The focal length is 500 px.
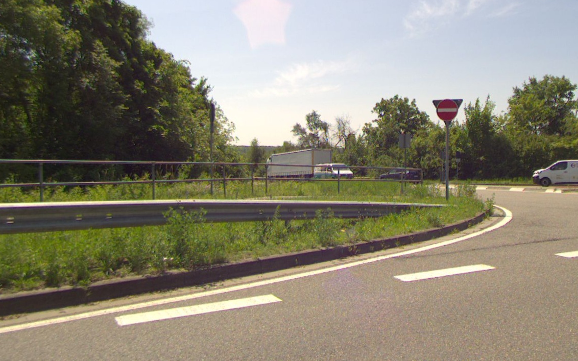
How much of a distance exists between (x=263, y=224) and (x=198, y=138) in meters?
23.1

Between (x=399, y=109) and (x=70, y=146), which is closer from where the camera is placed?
(x=70, y=146)

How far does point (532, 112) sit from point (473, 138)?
669cm

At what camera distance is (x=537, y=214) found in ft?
38.0

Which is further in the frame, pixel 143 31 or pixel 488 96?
pixel 488 96

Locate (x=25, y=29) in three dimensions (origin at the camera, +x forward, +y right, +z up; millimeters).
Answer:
(19218, -9775, 5412)

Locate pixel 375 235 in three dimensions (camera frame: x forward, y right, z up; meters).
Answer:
(7.82, 1.36, -0.82)

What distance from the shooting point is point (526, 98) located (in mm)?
46825

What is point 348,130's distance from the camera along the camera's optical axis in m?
70.8

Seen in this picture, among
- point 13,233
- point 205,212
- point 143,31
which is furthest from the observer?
point 143,31

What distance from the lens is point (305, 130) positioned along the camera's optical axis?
7383cm

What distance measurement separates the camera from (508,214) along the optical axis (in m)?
11.6

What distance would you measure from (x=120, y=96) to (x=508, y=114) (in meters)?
37.2

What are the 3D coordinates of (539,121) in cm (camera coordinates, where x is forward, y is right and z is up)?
(5287, 2746, 615)

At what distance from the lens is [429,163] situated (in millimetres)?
48355

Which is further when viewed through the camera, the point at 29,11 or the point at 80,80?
the point at 80,80

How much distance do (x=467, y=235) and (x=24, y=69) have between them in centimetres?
1784

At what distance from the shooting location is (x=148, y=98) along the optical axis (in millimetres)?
28212

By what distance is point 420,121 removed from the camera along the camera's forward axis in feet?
207

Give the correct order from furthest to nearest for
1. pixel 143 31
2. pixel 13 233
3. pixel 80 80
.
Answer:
pixel 143 31
pixel 80 80
pixel 13 233

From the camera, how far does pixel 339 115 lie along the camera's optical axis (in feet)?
227

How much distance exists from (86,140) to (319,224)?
18.5 metres

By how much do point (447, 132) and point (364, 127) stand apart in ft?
45.2
